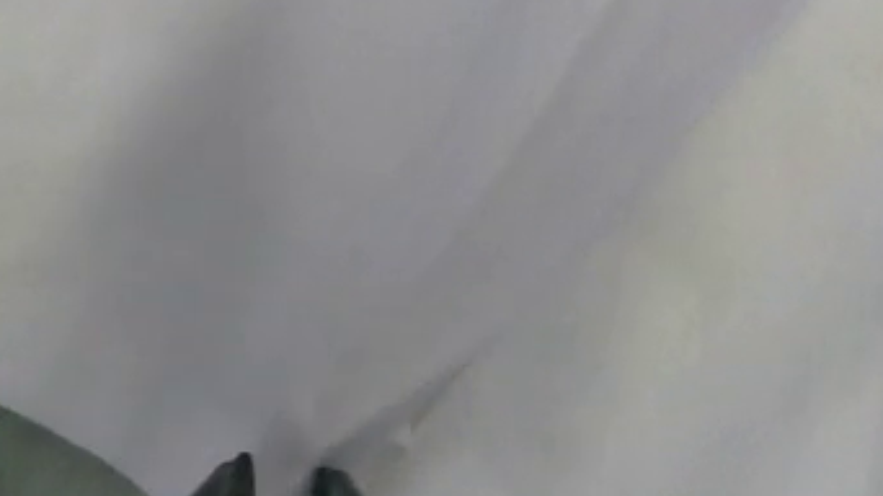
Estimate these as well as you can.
**What forward advance puts the fingertips level with the white cloth located at <669, 99>?**
Approximately 0.046 m.

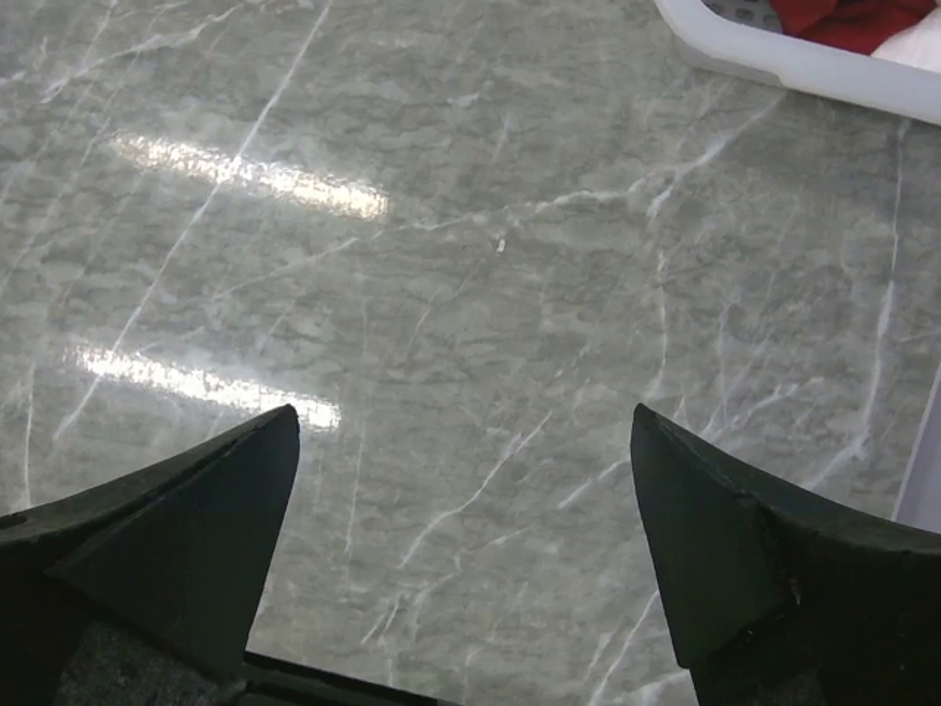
**What forward advance puts the fingertips level with the cloth located at <854, 25>?**
Approximately 0.234 m.

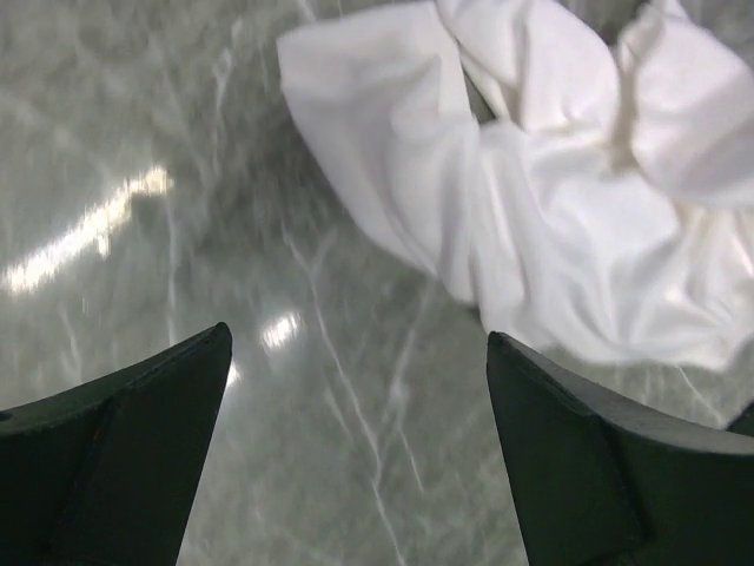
**What forward advance puts the fingertips level with the cloth located at <587, 215>?**
Approximately 0.098 m.

